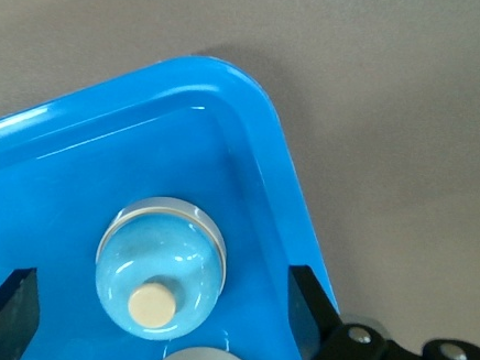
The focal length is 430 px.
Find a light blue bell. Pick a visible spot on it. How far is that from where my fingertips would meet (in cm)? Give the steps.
Where the fingertips would meet: at (162, 274), depth ≈ 16.4 cm
Light blue bell: at (162, 268), depth ≈ 18.1 cm
Ahead = object depth − fingertip depth = 18.1 − 16.4 = 1.7 cm
Right of the fingertips ≈ -0.1 cm
Down from the fingertips ≈ 0.4 cm
Straight-line distance = √(ahead² + right² + down²) = √(1.7² + (-0.1)² + 0.4²) = 1.7 cm
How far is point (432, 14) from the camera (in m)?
0.193
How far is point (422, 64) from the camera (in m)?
0.197
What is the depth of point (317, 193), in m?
0.211
